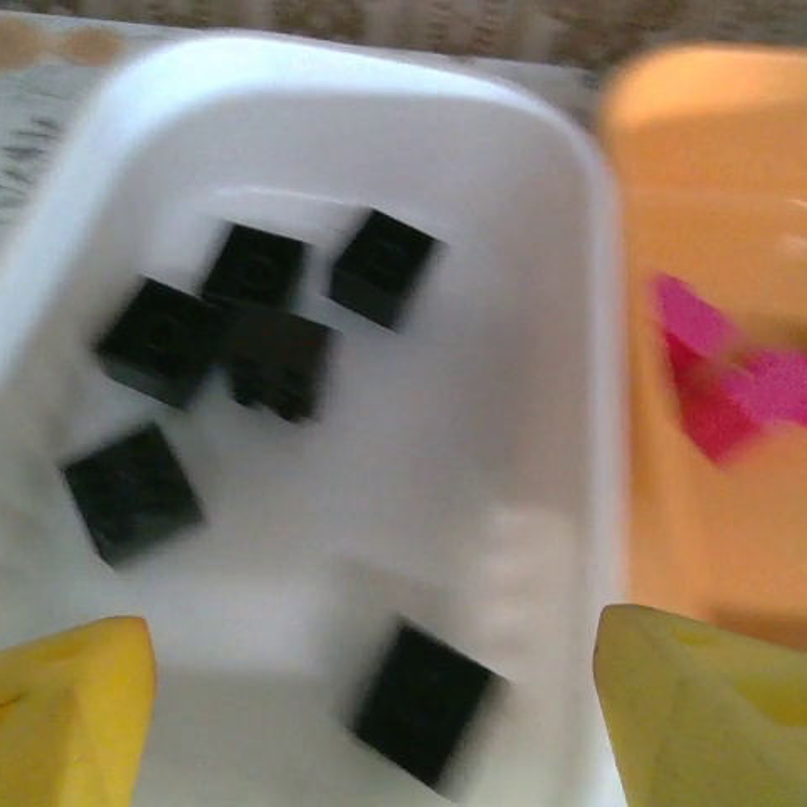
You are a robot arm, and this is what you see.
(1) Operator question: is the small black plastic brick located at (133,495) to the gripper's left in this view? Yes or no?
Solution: Yes
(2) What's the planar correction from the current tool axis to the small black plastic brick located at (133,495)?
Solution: 6.8 cm to the left, 3.4 cm down
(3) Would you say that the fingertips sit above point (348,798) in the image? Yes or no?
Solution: Yes
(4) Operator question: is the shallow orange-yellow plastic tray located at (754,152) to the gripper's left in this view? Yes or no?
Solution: No
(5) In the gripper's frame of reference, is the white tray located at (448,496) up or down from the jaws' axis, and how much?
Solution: 5.1 cm down
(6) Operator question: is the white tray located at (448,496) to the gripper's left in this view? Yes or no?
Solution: No
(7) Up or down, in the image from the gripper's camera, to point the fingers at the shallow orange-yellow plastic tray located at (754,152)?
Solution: up
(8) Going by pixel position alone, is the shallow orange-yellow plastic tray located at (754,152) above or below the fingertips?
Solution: Above
